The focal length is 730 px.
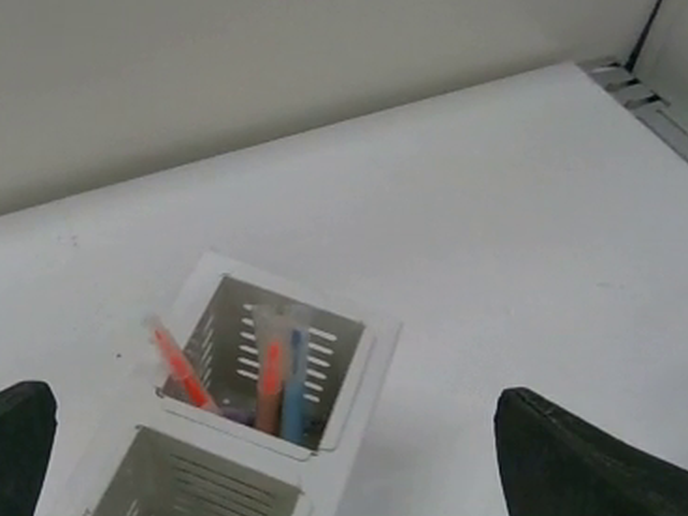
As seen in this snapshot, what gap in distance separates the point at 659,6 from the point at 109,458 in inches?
29.37

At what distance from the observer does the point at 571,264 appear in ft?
1.911

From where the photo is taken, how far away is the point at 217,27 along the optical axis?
1.713ft

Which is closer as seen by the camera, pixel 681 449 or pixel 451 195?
pixel 681 449

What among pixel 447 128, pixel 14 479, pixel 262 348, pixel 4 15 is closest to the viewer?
pixel 14 479

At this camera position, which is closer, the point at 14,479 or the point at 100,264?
the point at 14,479

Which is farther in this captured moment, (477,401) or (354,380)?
(477,401)

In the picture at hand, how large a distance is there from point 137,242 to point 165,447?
25.2cm

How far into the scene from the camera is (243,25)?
0.533 m

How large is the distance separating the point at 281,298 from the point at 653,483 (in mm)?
273

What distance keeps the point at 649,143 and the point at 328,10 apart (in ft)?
1.098

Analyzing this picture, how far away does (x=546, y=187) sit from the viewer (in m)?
0.637

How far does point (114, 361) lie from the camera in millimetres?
463

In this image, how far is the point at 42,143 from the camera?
0.510 meters

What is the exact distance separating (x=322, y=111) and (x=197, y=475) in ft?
1.300

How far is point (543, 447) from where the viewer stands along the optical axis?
121 millimetres

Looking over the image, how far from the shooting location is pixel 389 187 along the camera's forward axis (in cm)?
60.7

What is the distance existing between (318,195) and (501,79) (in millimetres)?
259

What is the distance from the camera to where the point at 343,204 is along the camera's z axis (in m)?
0.586

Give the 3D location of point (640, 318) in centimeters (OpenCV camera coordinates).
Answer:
(22.1, 4.6, 55.7)

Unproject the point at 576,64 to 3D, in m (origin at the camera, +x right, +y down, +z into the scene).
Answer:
(0.243, -0.201, 0.797)

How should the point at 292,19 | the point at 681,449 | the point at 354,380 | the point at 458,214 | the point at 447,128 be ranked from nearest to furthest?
the point at 354,380 < the point at 681,449 < the point at 292,19 < the point at 458,214 < the point at 447,128

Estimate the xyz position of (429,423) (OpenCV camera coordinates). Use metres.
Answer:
(0.055, 0.107, 0.470)
